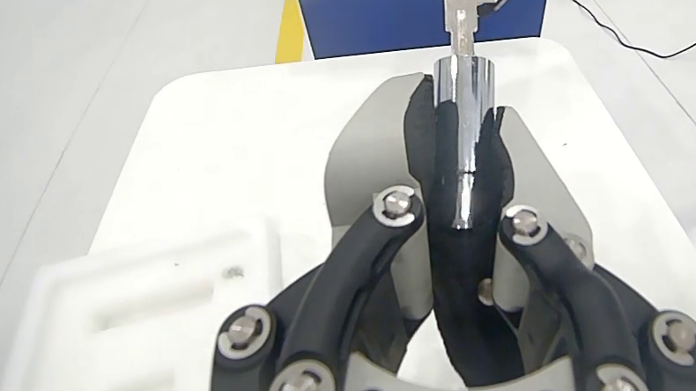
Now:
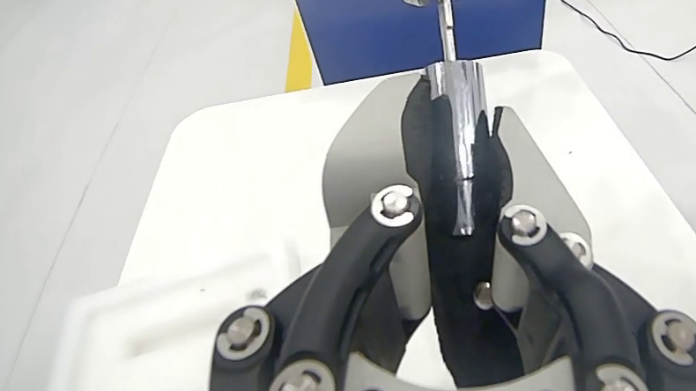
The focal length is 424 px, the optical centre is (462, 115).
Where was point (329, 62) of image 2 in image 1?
[321, 35]
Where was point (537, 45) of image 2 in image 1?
[536, 33]
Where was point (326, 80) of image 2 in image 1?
[317, 54]
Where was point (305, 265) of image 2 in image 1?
[287, 247]
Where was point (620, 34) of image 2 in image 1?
[617, 28]
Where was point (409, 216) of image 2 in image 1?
moved
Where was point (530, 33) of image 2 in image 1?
[530, 20]
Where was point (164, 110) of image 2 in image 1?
[148, 75]
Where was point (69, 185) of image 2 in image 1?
[46, 146]
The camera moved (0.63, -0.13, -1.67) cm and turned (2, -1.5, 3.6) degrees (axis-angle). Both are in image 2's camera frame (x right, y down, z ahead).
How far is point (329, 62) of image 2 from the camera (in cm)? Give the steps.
Match in image 1: (321, 35)
Lens distortion: small
Corrected for the turn = (321, 35) rotated by (-2, 1.5, -3.6) degrees = (330, 59)
Parallax in y = 59 - 62 = -3 px, too small to triangulate
Estimated depth ~ 70.3 cm
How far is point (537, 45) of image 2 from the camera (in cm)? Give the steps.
Match in image 1: (536, 33)
Lens distortion: small
Corrected for the turn = (536, 33) rotated by (-2, 1.5, -3.6) degrees = (542, 43)
Parallax in x = 542 - 537 = 5 px, too small to triangulate
Estimated depth ~ 77.7 cm
